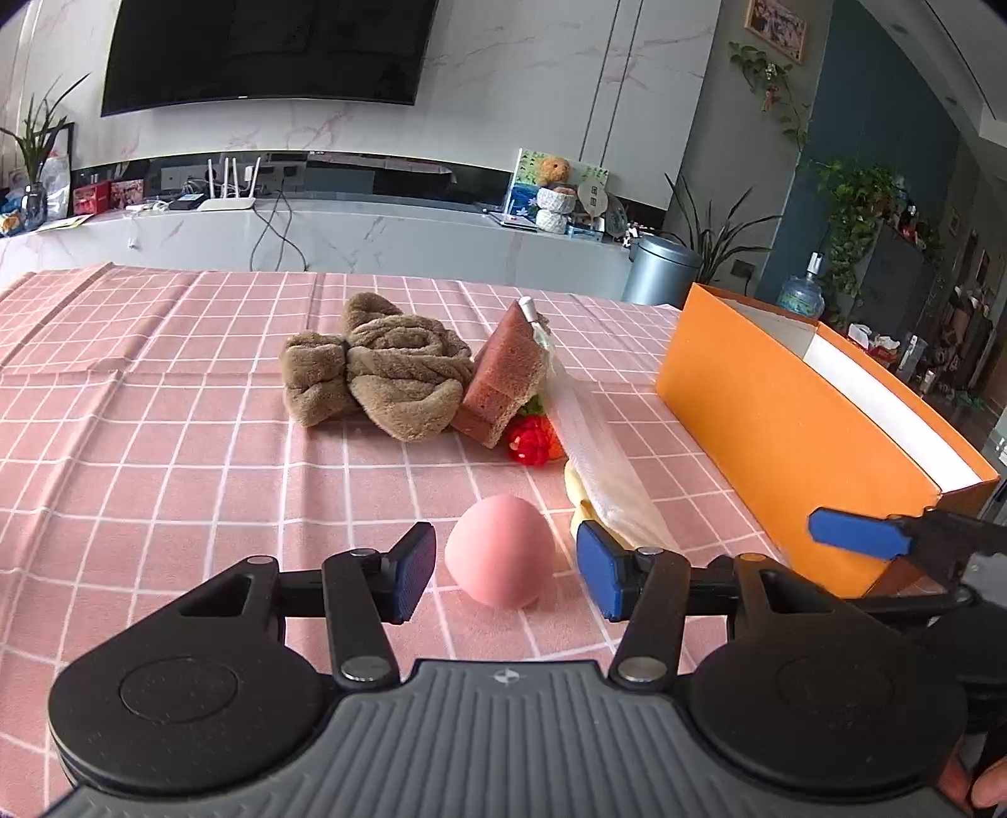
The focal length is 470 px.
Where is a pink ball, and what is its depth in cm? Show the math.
Position in the image: (498, 552)
Endpoints: (459, 519), (546, 584)
Apparent size = √((546 − 459)² + (584 − 519)²) = 109 px
Actual size ≈ 4.8 cm
Distance = focal length × actual size / apparent size = 470 × 4.8 / 109 = 20.7 cm
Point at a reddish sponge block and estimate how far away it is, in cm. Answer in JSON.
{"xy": [511, 362], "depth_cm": 27.6}
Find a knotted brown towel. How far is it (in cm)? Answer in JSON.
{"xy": [400, 367], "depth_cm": 28.5}
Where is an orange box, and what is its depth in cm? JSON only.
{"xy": [798, 418], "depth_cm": 27.6}
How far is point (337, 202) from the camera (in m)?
1.407
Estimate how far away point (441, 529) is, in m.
0.250
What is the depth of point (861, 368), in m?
0.397
